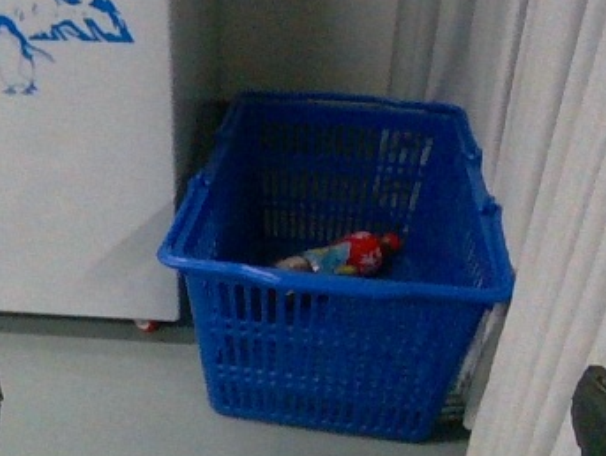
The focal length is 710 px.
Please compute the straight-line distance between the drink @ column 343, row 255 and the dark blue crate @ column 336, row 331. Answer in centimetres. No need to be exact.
26 centimetres.
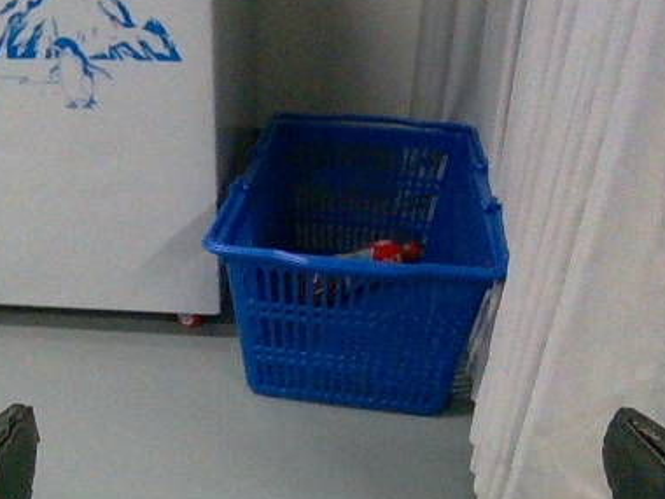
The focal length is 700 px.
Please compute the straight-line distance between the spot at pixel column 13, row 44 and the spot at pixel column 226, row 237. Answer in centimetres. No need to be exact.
32 centimetres.
